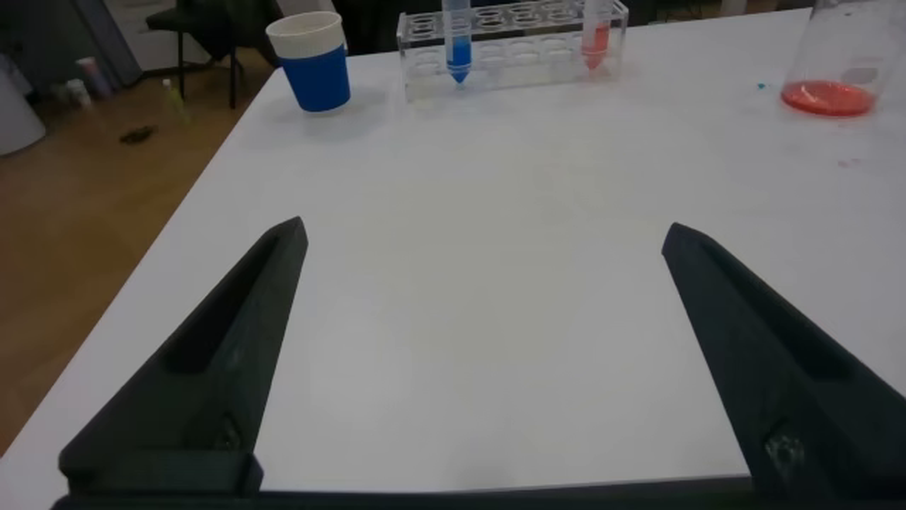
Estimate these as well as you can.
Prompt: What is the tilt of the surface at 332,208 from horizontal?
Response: ~0°

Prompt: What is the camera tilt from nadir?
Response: ~46°

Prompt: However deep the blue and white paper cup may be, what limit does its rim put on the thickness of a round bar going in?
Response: ~6 cm

